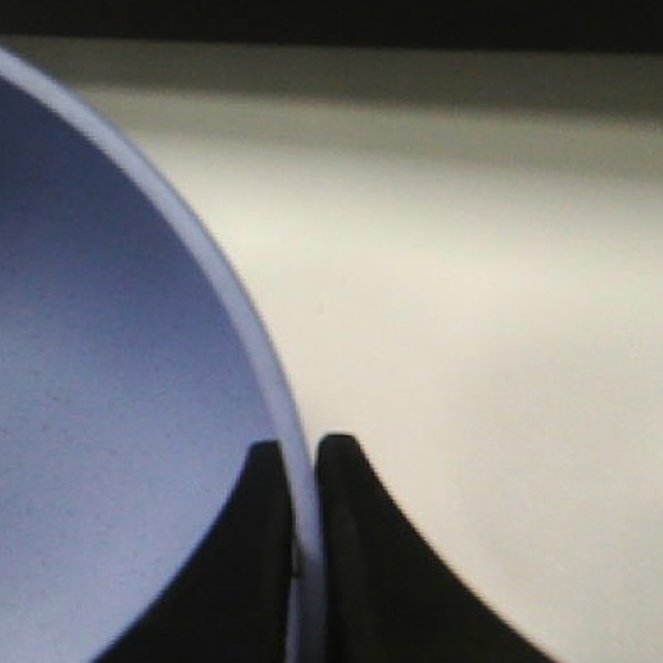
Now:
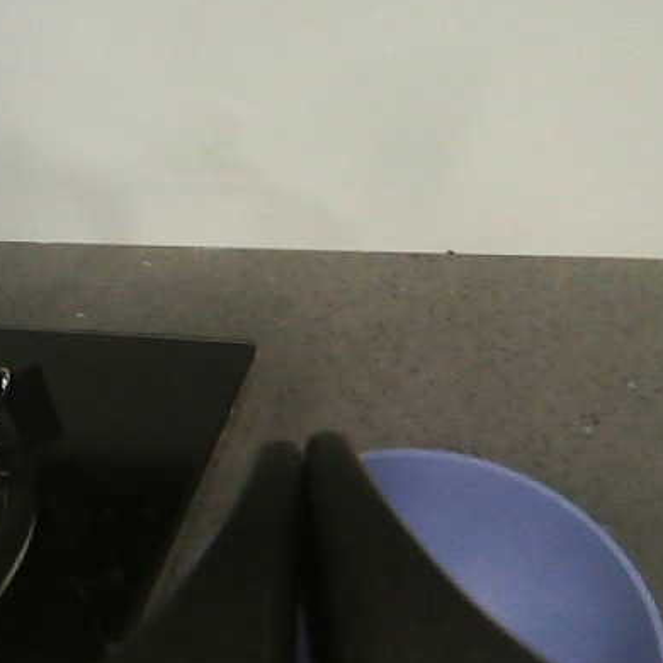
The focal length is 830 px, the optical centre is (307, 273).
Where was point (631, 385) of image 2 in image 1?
out of view
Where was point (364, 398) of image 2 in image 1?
out of view
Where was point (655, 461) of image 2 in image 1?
out of view
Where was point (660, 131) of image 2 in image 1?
out of view
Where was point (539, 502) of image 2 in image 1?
out of view
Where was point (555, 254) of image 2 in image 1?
out of view
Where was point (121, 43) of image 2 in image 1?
[539, 445]
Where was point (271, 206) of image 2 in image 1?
out of view
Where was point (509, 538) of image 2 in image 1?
out of view
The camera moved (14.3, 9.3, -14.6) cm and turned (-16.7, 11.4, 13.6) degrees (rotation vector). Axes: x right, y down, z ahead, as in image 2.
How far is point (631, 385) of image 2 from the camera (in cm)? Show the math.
Same point in image 1: out of view, so can't triangulate
Depth ~ 42.3 cm
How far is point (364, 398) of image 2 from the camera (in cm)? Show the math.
Same point in image 1: out of view, so can't triangulate
Depth ~ 43.8 cm
